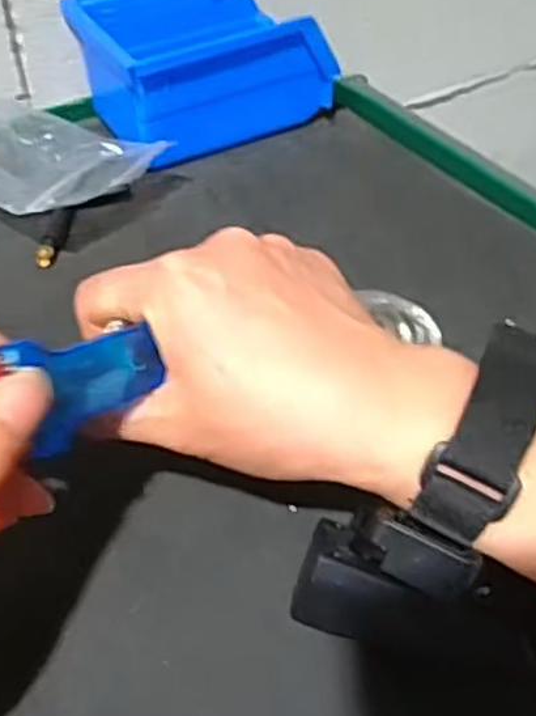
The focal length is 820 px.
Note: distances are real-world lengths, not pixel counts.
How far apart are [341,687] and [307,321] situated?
12.2cm

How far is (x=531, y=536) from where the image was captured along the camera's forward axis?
242 millimetres

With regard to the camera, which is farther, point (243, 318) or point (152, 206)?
point (152, 206)

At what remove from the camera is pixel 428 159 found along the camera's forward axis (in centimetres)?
51.9

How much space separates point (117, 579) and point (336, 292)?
130mm

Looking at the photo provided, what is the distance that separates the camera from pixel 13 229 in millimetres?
465

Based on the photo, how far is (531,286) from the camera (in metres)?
0.435

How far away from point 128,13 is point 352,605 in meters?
0.424

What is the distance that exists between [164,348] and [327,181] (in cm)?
26.6

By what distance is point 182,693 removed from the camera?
0.268 metres

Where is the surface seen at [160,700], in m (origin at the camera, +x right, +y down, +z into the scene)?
(-0.036, 0.114, 0.265)

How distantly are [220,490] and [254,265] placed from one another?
9.9 cm

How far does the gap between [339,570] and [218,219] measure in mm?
268

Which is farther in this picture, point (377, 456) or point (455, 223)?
point (455, 223)

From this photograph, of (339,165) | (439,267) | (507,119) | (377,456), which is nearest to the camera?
(377,456)

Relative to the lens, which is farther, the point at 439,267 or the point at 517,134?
the point at 517,134

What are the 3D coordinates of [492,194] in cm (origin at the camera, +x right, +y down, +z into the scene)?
(12.7, -9.1, 48.4)

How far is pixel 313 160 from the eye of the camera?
1.713 ft

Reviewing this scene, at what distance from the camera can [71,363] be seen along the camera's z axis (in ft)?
0.838

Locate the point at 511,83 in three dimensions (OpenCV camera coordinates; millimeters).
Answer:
(219, -246, 782)

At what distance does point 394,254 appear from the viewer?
45.8cm

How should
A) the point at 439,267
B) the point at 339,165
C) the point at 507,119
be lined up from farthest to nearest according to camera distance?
the point at 507,119, the point at 339,165, the point at 439,267

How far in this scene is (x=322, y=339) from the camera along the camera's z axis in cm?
25.9
